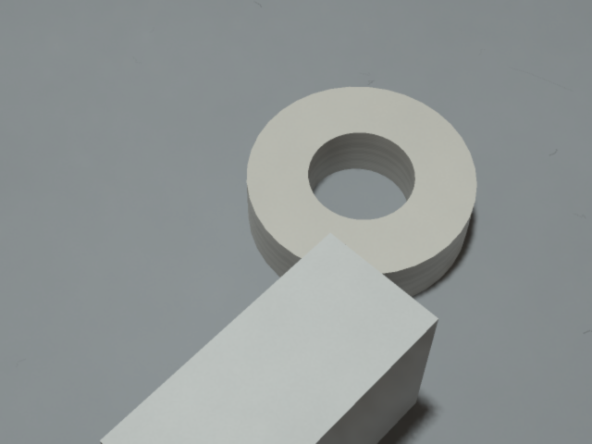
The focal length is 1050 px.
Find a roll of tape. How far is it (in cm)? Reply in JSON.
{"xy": [374, 145], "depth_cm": 32.8}
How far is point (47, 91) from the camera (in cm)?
35.5
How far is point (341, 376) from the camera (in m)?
0.245
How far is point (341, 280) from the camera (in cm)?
25.9
